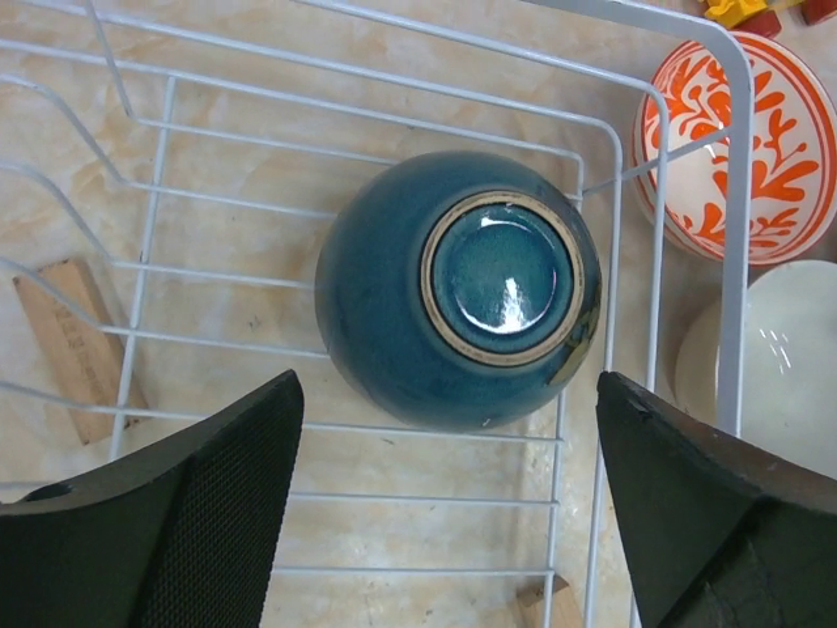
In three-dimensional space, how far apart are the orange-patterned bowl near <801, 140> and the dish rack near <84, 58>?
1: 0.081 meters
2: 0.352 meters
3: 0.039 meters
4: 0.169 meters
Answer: 2
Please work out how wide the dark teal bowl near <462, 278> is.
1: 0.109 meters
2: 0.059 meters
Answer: 1
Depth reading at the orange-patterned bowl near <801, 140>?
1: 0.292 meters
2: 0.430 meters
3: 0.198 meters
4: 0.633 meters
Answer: 1
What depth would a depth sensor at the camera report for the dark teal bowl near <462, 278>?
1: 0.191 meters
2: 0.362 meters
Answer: 1
